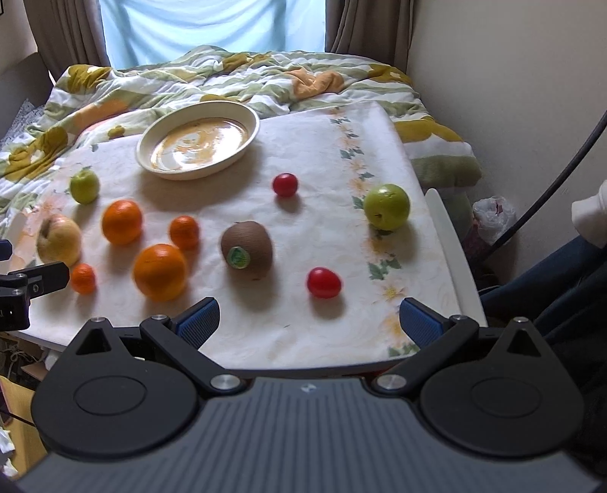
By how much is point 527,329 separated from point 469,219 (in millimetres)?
729

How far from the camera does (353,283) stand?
285mm

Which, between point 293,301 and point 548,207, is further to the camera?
point 548,207

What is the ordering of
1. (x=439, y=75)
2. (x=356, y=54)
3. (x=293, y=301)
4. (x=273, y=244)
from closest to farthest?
(x=293, y=301)
(x=273, y=244)
(x=439, y=75)
(x=356, y=54)

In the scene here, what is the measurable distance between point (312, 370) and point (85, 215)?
1.245 feet

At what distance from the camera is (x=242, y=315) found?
0.26m

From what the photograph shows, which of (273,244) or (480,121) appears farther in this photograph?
(480,121)

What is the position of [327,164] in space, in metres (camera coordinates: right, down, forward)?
(0.030, -0.097, 0.394)

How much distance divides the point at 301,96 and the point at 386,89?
0.33 metres

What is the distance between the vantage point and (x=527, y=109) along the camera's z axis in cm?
54.4

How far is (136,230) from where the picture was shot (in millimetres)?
294

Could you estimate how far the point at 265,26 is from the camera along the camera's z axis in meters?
1.26

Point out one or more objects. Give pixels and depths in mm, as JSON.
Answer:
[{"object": "plastic bag", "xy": [492, 215], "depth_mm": 698}]

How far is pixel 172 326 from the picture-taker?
0.293 feet

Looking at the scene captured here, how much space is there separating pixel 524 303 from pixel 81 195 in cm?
70.7

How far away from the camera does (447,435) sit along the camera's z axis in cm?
3.7

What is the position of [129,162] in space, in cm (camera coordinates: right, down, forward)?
(-29.9, -11.9, 39.9)

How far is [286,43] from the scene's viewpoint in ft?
4.46
